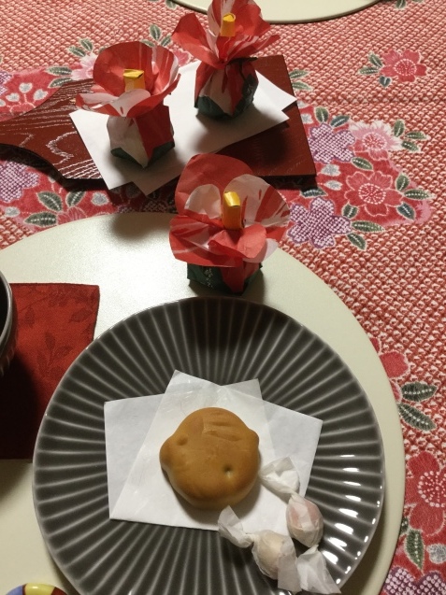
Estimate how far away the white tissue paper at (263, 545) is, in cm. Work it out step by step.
Edges: (220, 513), (301, 589)
Actual size ≈ 5.3 cm
Size in the image = √((301 − 220)² + (589 − 513)²) = 111 px
Focal length ≈ 530 px
Depth = focal length × actual size / size in the image = 530 × 5.3 / 111 = 25.3 cm
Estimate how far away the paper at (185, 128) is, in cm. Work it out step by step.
Edges: (106, 186), (290, 94)
Actual size ≈ 16.3 cm
Size in the image = √((290 − 106)² + (186 − 94)²) = 206 px
Depth = focal length × actual size / size in the image = 530 × 16.3 / 206 = 41.9 cm
